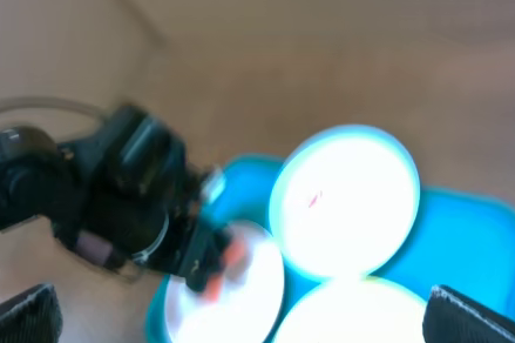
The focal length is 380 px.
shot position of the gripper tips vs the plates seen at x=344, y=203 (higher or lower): Lower
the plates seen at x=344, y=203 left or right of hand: Right
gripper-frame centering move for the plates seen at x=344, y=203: Right 12.4 centimetres and down 16.4 centimetres
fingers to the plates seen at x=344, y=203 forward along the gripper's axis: 33.3 centimetres
